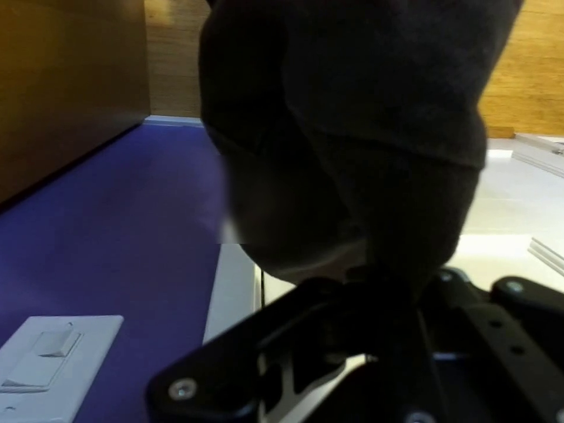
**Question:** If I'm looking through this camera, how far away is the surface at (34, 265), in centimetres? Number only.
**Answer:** 48.7

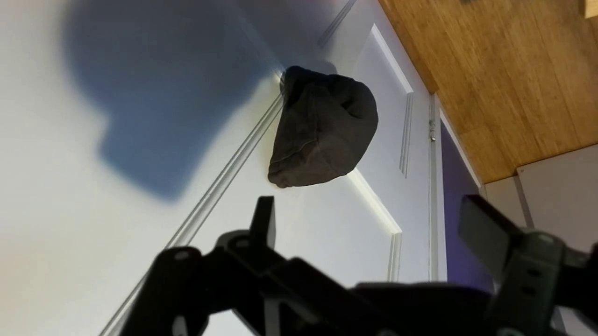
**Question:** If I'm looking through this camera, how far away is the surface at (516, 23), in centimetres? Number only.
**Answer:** 125.3

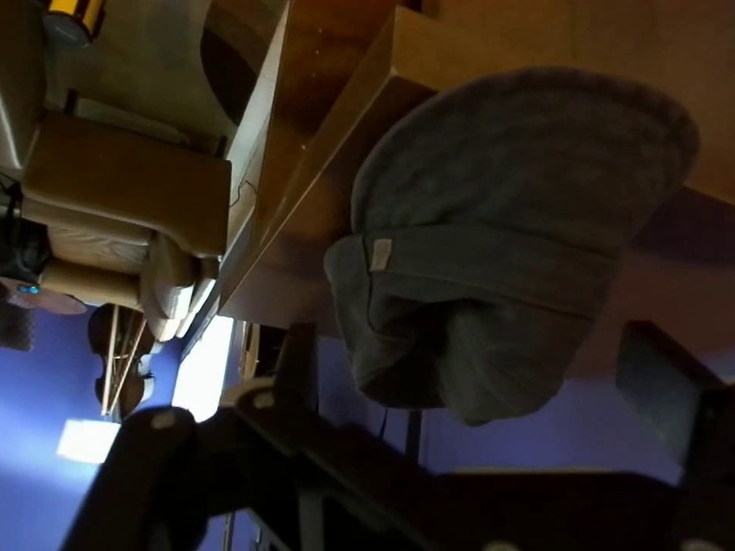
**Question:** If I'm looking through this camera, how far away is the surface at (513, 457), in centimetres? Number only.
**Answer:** 71.1

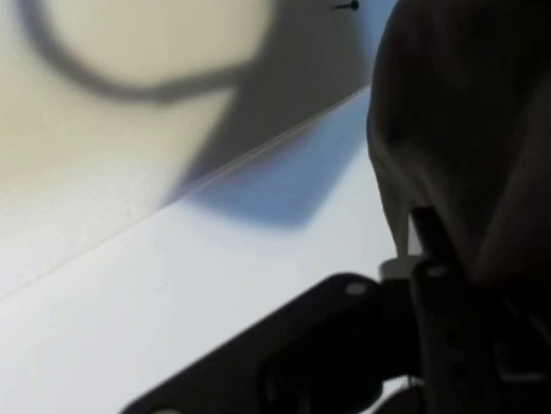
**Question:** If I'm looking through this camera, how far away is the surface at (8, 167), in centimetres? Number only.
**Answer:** 18.6

